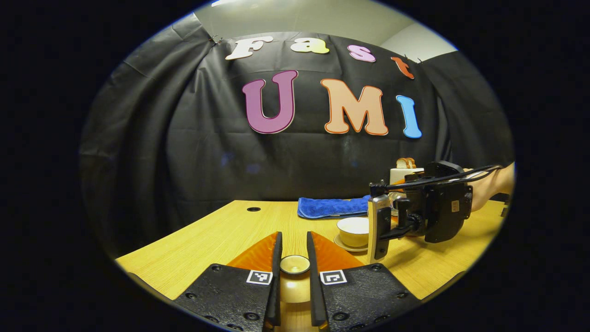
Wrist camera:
Question: Where in the image do you see the white toaster, and how far from the camera (in cm)?
Answer: column 401, row 174, 50.4 centimetres

Question: How far away from the viewer does the wooden table at column 221, row 234 sit, in cm? Leave out the unit.
Answer: 28.8

Question: I want to know how far the folded blue towel is from the camera. In cm, please. Leave out the unit.
Answer: 42.8

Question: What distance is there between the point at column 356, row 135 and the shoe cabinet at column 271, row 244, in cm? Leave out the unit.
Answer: Not in frame.

Question: How far from the camera would you say the point at column 233, row 227 is, in cm? Leave out the unit.
Answer: 34.7

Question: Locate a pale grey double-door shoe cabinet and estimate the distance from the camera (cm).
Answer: No pale grey double-door shoe cabinet in view.

